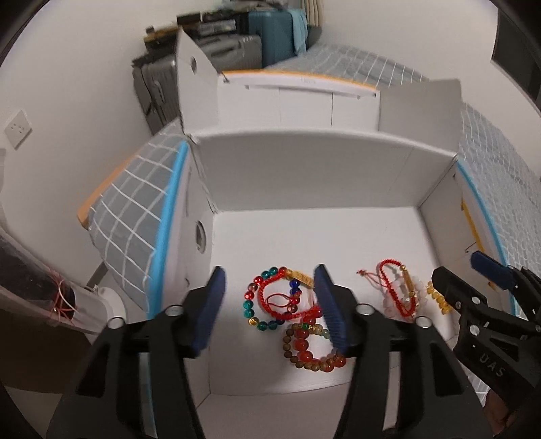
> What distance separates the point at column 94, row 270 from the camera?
around 69.7 centimeters
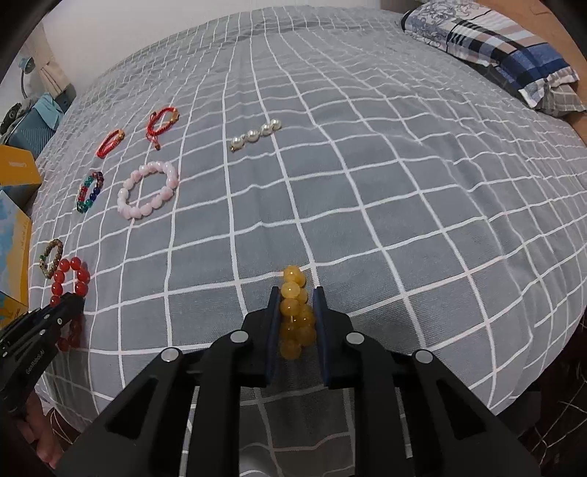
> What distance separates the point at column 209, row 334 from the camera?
around 11.5 centimeters
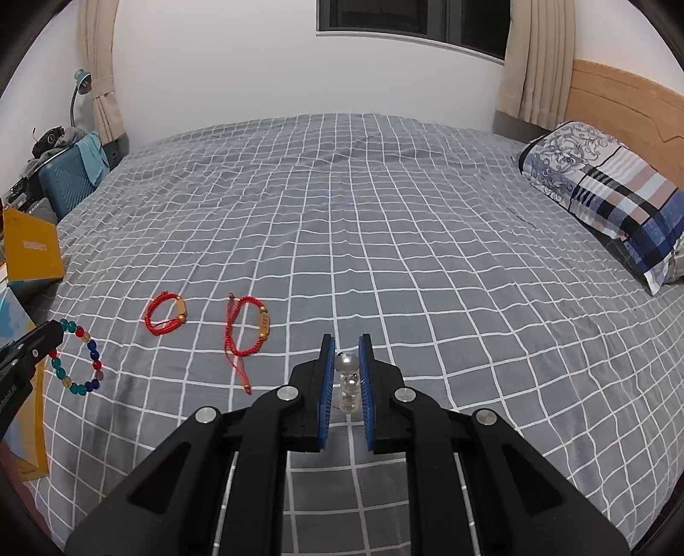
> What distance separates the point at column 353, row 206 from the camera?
around 48.6 centimeters
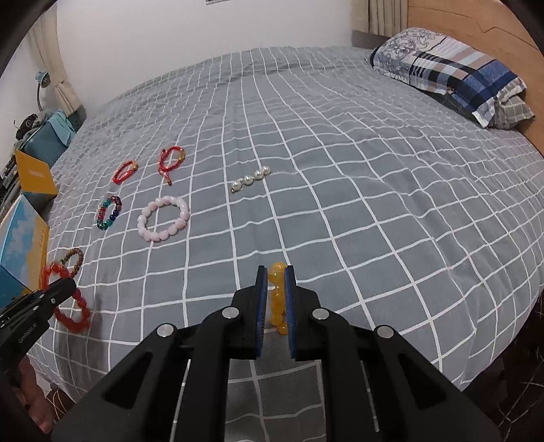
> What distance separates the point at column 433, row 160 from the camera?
around 24.8 centimeters
